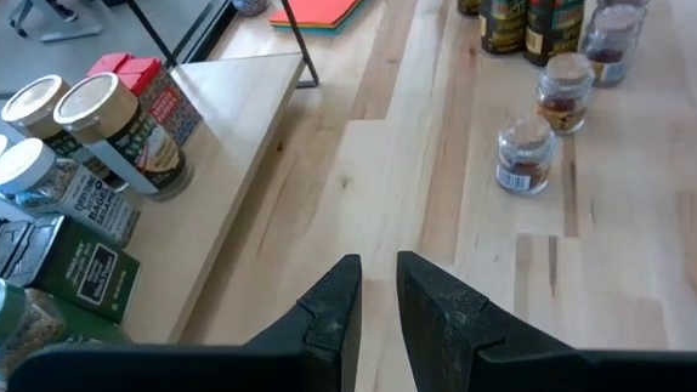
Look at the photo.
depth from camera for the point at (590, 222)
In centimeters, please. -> 29.9 centimeters.
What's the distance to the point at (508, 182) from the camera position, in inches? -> 12.7 inches.
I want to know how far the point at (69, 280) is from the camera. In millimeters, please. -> 266 millimeters.
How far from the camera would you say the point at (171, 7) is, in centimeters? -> 291.0 centimeters.
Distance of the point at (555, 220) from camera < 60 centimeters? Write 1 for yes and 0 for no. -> 1
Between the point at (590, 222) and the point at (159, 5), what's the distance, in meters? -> 3.513 meters.
